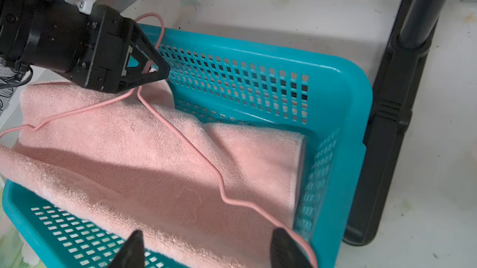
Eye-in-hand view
Which direction, left or right, aligns the end effector with the basket at pixel (246, 82)? Use a full sentence.
Compared with the jaws, the basket at pixel (246, 82) is off to the right.
How distant is the pink towel at pixel (103, 162) from the gripper fingertips? Use a full sentence.
Measured from the fingertips, the pink towel at pixel (103, 162) is 24.8cm away.
How far in the gripper's pointing direction does the basket at pixel (246, 82) lie beyond the fingertips? Use a full sentence.
The approach depth from the fingertips to the basket at pixel (246, 82) is about 19.5cm.
